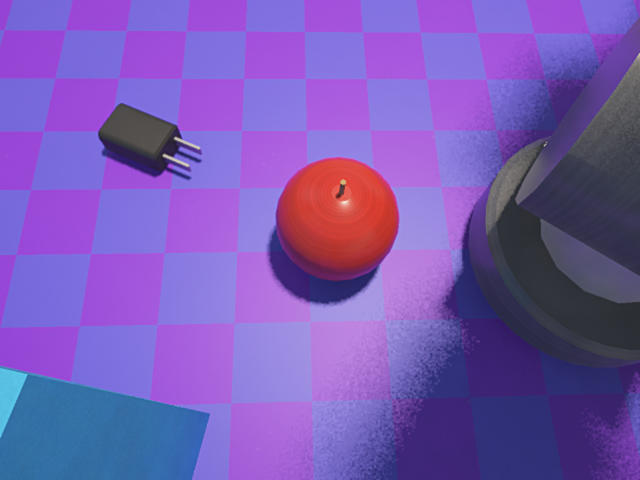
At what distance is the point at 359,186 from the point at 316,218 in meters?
0.025

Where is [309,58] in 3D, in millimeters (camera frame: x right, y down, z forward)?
(-7, -121, 321)

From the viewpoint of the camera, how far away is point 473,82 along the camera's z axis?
318 mm

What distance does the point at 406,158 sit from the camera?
295 millimetres

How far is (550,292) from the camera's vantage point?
0.229 meters

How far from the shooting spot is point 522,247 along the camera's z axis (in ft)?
0.779

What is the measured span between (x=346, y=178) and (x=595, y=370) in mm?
165

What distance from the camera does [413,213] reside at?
281 mm

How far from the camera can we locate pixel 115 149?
28.0 cm

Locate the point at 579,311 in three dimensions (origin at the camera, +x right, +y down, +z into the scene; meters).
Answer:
(0.122, 0.034, 0.226)

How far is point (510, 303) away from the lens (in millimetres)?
238

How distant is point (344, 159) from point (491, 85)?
145 mm

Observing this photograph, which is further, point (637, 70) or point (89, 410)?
point (637, 70)

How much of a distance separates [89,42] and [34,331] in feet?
0.630

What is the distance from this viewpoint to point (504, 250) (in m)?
0.237

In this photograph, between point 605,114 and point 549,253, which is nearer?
point 605,114

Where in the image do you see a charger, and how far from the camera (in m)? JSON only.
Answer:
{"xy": [144, 138], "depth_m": 0.272}

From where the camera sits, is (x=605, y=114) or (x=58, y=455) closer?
(x=58, y=455)
